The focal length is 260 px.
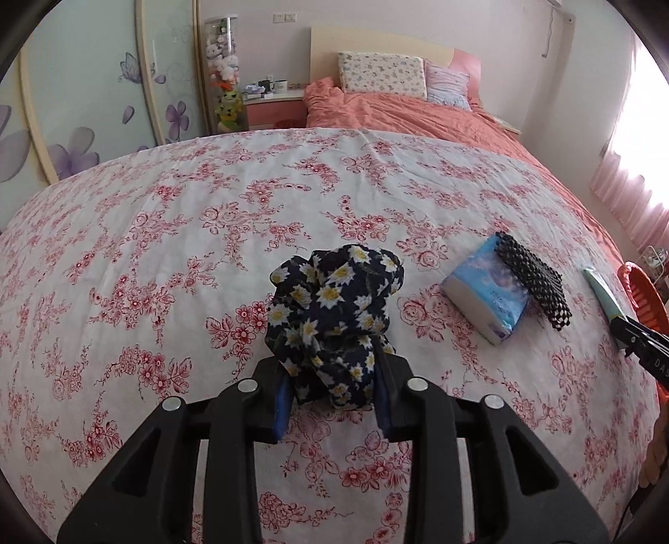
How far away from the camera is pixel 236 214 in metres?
0.19

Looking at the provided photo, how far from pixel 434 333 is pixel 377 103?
1.61 m

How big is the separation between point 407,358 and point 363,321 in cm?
5.1

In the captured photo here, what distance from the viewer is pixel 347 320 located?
0.09 metres

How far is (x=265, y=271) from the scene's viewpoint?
15.8 centimetres

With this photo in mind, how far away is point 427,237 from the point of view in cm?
18.6

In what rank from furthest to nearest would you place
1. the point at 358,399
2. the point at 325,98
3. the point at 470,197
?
1. the point at 325,98
2. the point at 470,197
3. the point at 358,399

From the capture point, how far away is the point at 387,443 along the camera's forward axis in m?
0.10

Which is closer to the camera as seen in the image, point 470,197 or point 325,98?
point 470,197

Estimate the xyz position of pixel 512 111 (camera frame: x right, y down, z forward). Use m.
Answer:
(1.932, -1.740, 1.865)

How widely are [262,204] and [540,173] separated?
18.59 inches

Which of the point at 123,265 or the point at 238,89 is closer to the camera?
the point at 123,265

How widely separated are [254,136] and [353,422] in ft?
1.12

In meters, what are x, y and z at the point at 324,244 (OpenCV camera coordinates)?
(-0.006, -0.020, 0.176)

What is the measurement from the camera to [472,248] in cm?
18.3

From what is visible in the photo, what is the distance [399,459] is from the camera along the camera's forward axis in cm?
9.3

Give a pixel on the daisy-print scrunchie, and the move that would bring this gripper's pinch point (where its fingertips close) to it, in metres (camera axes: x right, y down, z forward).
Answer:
[334, 318], offset (0.001, -0.019, -0.041)

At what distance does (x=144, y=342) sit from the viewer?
0.389 feet
